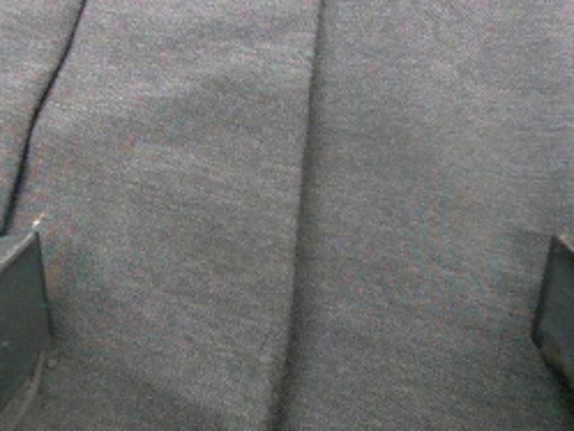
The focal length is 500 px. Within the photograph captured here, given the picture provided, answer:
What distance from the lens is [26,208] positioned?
0.334 ft

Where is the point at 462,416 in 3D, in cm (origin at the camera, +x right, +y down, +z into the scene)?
(3.1, 3.6, 9.2)

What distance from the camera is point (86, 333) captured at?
91 millimetres

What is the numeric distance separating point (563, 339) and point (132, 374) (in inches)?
2.94

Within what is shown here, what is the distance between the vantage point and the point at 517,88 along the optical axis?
0.13 m

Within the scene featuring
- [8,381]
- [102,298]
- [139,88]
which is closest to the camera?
[8,381]

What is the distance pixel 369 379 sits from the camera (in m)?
0.09

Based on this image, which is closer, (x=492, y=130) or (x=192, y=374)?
(x=192, y=374)

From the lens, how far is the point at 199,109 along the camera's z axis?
0.375ft

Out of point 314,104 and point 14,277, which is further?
point 314,104

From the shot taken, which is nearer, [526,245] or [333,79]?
[526,245]

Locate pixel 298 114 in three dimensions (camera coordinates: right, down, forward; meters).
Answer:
(0.002, -0.024, 0.119)

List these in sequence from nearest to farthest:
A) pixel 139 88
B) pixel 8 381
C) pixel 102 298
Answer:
pixel 8 381
pixel 102 298
pixel 139 88

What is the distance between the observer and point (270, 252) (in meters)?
0.10

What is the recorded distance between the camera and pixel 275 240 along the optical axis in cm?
10.1

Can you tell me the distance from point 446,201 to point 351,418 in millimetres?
49

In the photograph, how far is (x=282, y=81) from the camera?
0.402 ft

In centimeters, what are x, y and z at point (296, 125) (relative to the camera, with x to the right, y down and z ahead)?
(0.2, -2.1, 11.7)

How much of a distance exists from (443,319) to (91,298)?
6.8 cm

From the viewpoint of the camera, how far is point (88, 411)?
0.09m

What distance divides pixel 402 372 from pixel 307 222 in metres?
0.04

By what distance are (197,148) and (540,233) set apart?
0.07 m
